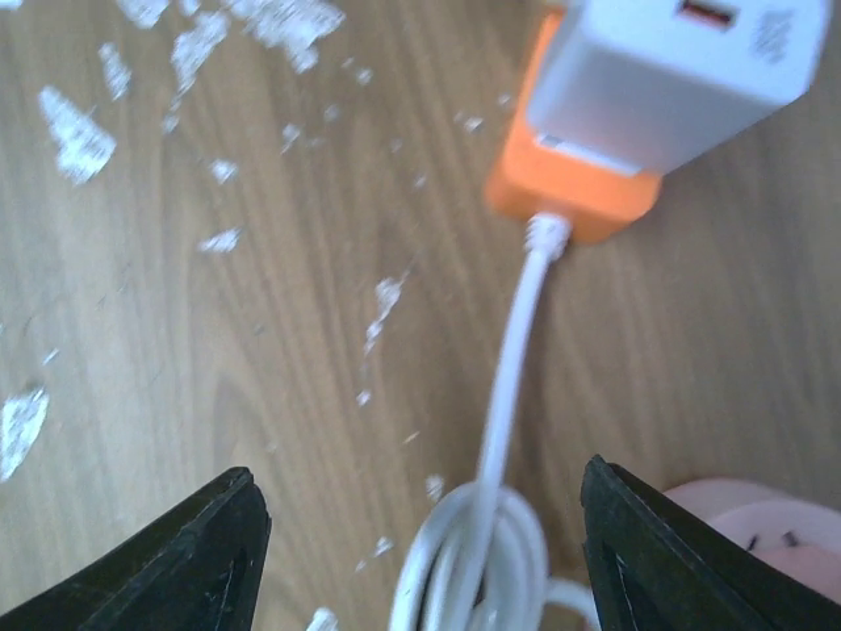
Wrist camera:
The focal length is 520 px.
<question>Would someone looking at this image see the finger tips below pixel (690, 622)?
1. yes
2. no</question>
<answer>2.</answer>
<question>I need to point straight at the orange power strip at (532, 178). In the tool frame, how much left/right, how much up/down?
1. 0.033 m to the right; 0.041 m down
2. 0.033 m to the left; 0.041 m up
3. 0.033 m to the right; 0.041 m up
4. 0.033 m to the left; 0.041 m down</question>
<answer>3.</answer>
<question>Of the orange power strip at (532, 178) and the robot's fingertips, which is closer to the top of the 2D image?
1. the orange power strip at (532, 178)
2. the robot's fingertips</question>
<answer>1.</answer>
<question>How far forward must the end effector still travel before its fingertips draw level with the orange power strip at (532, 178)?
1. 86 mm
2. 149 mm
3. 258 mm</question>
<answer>1.</answer>
